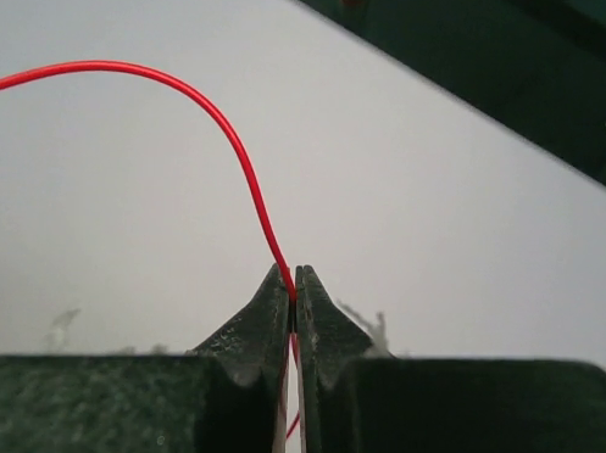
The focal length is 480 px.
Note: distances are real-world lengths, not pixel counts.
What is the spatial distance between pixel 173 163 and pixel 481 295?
0.33 metres

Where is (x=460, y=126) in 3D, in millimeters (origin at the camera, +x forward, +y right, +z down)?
(483, 161, -103)

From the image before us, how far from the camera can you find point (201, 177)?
468 millimetres

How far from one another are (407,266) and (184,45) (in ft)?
1.04

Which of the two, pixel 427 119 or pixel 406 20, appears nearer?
pixel 427 119

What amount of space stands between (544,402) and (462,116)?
49.1 centimetres

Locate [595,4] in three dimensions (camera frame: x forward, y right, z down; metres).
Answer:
(0.929, 0.583, -0.443)

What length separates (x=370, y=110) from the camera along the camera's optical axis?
0.48 meters

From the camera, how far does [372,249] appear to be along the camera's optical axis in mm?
466

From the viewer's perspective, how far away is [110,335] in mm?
441

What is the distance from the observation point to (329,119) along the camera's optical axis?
1.566 ft

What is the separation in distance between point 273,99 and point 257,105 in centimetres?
1.7

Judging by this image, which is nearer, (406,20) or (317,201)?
(317,201)

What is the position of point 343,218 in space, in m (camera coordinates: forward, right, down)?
(0.467, 0.039, -0.008)

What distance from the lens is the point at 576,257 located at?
476 millimetres

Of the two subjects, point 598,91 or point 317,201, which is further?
point 598,91

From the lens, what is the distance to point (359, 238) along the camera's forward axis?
1.529ft

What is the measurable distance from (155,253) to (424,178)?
27.5 centimetres

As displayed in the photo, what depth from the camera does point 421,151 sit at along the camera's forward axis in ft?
1.57

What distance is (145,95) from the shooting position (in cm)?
47.5

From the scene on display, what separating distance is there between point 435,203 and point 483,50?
106.6cm
